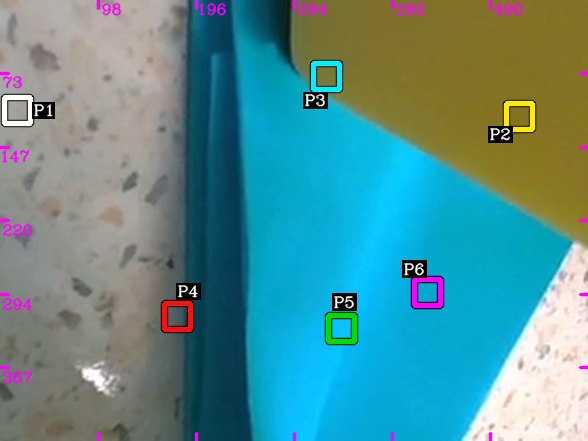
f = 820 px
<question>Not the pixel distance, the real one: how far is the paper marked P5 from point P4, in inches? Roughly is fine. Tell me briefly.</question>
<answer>Looks like 1 inch.</answer>
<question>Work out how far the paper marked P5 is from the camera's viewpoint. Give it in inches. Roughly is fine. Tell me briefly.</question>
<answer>4 inches or so.</answer>
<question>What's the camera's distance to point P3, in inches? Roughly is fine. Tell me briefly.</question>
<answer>3 inches, roughly.</answer>
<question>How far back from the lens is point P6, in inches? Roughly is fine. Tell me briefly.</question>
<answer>It's about 5 inches away.</answer>
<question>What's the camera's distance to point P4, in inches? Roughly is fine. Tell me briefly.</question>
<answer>That's 3 inches.</answer>
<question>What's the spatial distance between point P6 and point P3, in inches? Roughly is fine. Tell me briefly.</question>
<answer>My estimate is 2 inches.</answer>
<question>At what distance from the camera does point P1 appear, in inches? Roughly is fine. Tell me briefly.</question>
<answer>3 inches from the camera.</answer>
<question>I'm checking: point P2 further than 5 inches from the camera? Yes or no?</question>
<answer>No</answer>
